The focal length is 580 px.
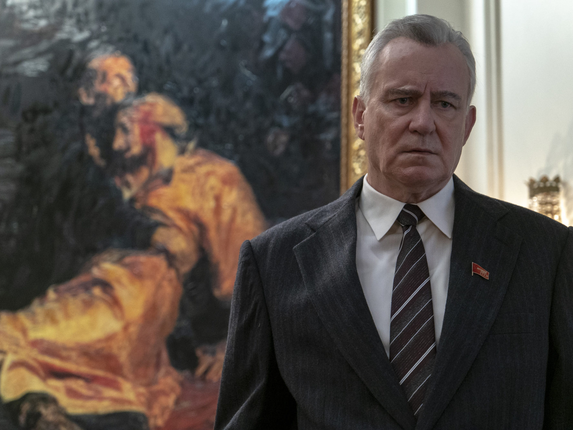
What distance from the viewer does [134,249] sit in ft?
15.7

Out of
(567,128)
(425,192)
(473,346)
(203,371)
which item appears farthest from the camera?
(203,371)

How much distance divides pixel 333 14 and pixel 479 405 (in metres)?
4.49

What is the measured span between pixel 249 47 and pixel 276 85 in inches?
16.5

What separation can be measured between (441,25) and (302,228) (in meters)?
0.81

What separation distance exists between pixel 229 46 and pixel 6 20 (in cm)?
187

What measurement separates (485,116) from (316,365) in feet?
11.9

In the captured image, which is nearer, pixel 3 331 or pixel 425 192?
pixel 425 192

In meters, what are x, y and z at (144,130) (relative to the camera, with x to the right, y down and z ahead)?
(-1.21, -0.72, 4.95)

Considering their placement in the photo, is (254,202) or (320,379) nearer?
(320,379)

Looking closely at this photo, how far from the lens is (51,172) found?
4759mm

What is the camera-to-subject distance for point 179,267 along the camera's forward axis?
4.84 metres

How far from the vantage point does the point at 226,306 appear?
4869 mm

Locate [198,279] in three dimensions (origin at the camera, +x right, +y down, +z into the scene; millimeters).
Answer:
(-736, 537, 4869)

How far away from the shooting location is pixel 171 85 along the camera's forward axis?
16.6 feet

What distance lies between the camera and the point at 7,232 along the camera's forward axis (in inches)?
182

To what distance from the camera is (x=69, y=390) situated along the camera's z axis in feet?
14.9

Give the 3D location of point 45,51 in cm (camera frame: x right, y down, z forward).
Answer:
(-202, -137, 487)

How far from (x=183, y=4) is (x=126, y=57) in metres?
0.70

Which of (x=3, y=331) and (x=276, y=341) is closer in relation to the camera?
(x=276, y=341)

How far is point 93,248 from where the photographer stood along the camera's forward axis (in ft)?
15.5

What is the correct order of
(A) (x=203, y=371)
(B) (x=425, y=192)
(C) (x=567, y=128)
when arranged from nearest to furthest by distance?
1. (B) (x=425, y=192)
2. (C) (x=567, y=128)
3. (A) (x=203, y=371)

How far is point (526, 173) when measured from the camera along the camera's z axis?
4439 mm
